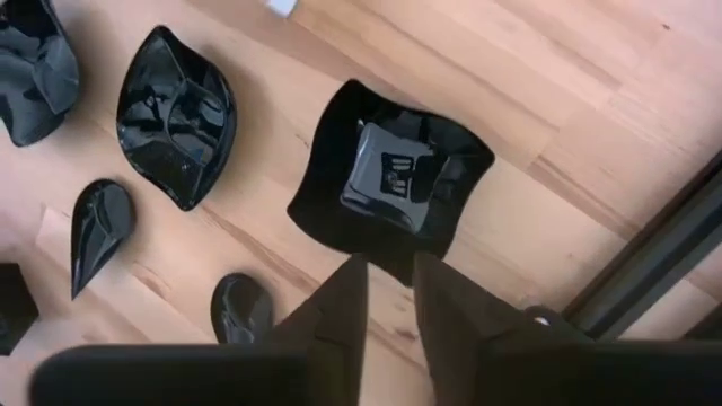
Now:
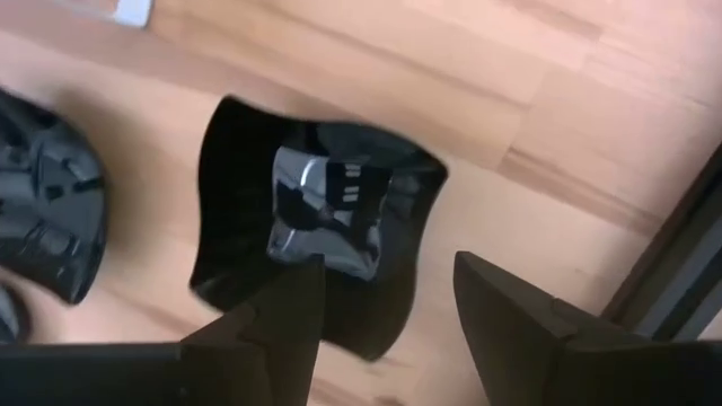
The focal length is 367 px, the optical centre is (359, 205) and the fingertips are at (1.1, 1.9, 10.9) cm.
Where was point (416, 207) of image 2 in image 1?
[460, 186]
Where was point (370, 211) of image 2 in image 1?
[426, 183]
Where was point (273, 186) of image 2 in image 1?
[358, 151]
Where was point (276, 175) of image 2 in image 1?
[363, 144]
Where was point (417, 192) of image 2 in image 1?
[464, 175]
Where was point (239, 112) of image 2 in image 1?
[356, 90]
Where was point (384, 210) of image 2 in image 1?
[437, 184]
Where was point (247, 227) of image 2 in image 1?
[330, 180]
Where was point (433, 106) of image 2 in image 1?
[489, 114]
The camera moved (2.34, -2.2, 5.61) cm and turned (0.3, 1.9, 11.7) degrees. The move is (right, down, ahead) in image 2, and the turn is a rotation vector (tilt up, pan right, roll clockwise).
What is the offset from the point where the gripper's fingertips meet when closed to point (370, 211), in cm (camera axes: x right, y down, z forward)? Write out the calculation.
Same point in image 1: (426, 183)
Lens distortion: small
Corrected for the turn = (426, 183) rotated by (-0.3, -1.9, -11.7) degrees = (408, 173)
Disparity in x = 408 - 370 = 38 px
Pixels from centre = 408 - 359 = 49 px
Depth = (focal length * move right - pixels from centre * move ahead) / disparity = (367 * 2.34 - 49 * 5.61) / 38 = (858.78 - 274.89) / 38 = 583.89 / 38 = 15.4 cm
Right of the camera = (x - centre x) * depth / focal length = (370 - 359) * 15.4 / 367 = 0.5 cm
Down from the camera = (y - centre y) * depth / focal length = (211 - 205) * 15.4 / 367 = 0.3 cm
Offset = (right, down, depth) - fingertips = (0.5, 0.3, 15.4) - (1.1, 1.9, 10.9) = (-0.6, -1.6, 4.5) cm
Between the fingers? no
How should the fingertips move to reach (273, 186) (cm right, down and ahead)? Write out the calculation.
Same point in image 1: (358, 151)
Lens distortion: small
Corrected for the turn = (358, 151) rotated by (-0.3, -1.9, -11.7) degrees = (335, 155)
Disparity in x = 335 - 273 = 62 px
Pixels from centre = 335 - 359 = -24 px
Depth = (focal length * move right - pixels from centre * move ahead) / disparity = (367 * 2.34 - (-24) * 5.61) / 62 = (858.78 - (-134.64)) / 62 = 993.42 / 62 = 16.0 cm
Right of the camera = (x - centre x) * depth / focal length = (273 - 359) * 16.0 / 367 = -3.7 cm
Down from the camera = (y - centre y) * depth / focal length = (186 - 205) * 16.0 / 367 = -0.8 cm
Offset = (right, down, depth) - fingertips = (-3.7, -0.8, 16.0) - (1.1, 1.9, 10.9) = (-4.8, -2.7, 5.1) cm
Between the fingers? no
